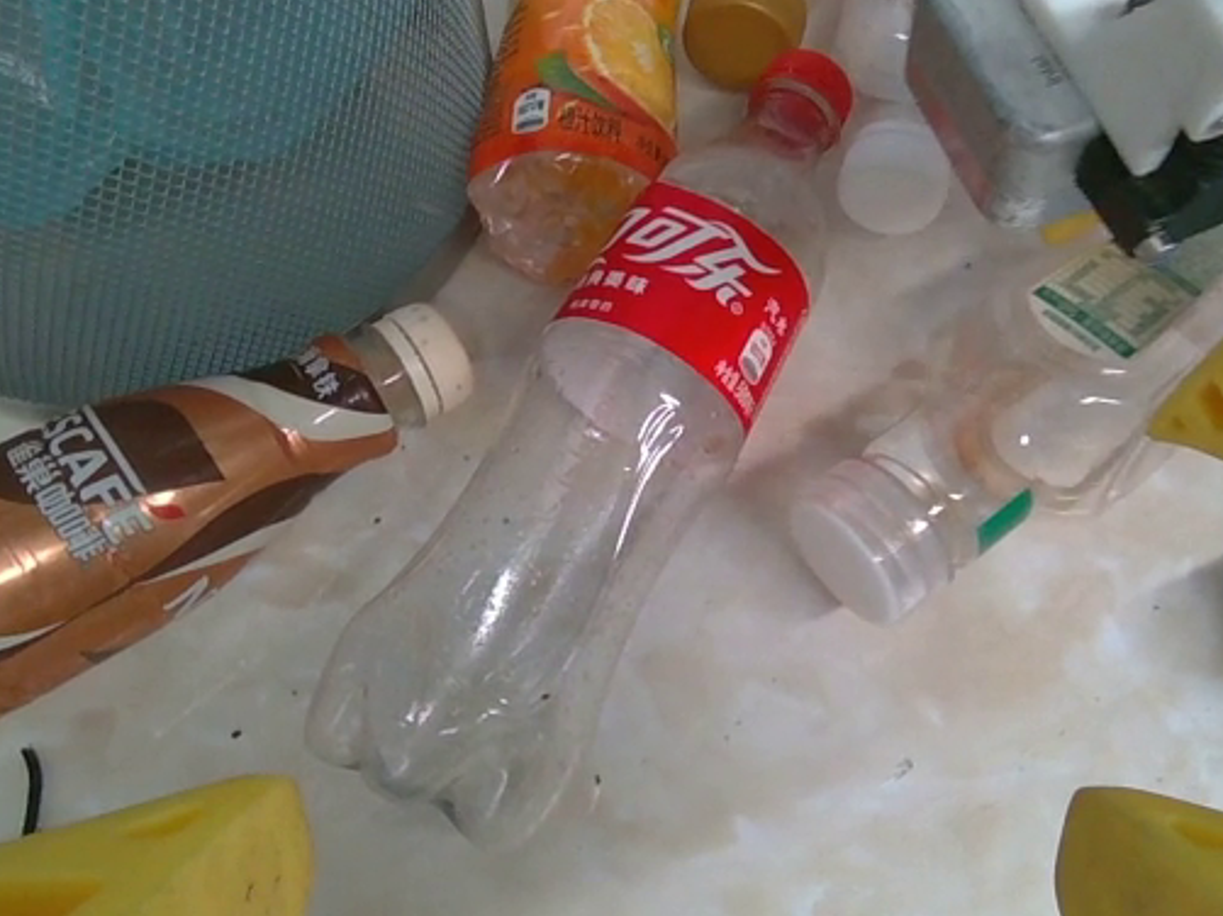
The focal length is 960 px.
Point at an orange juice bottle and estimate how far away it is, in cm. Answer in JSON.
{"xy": [585, 59], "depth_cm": 27.0}
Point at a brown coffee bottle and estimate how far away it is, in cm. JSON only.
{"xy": [110, 510], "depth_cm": 22.1}
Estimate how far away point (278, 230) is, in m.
0.23
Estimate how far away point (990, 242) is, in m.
0.32
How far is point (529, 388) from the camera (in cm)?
23.5
